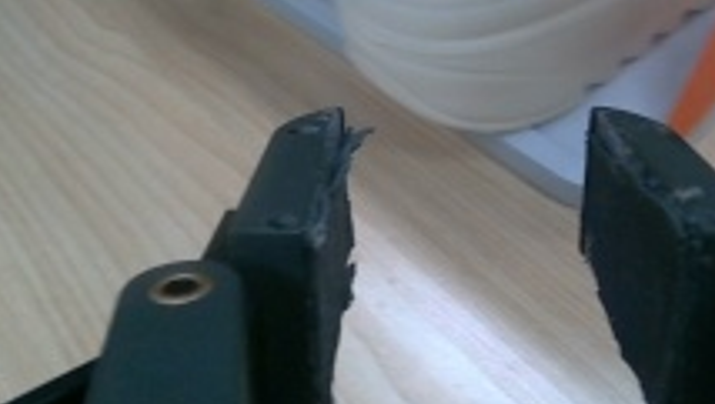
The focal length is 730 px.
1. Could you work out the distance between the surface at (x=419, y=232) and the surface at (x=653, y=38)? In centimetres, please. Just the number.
9.7
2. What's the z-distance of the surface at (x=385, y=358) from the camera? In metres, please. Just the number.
0.204
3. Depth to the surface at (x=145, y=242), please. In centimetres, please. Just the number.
24.3
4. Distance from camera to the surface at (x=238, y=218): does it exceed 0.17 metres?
No
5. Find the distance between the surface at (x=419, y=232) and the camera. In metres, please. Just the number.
0.224
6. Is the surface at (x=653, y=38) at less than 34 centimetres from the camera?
Yes
